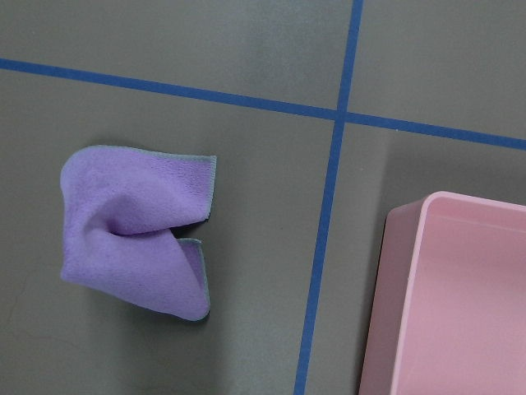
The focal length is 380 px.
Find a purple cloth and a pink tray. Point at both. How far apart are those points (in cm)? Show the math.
Purple cloth: at (125, 193), depth ≈ 30.0 cm
Pink tray: at (448, 328), depth ≈ 36.6 cm
Difference across the image ≈ 31.5 cm
Depth difference = 36.6 - 30.0 = 6.6 cm
Distance = √(difference across the image² + depth difference²) = √(31.5² + 6.6²) = 32.2 cm
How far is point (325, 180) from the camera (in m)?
0.375
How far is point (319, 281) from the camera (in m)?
0.371
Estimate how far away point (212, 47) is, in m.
0.381
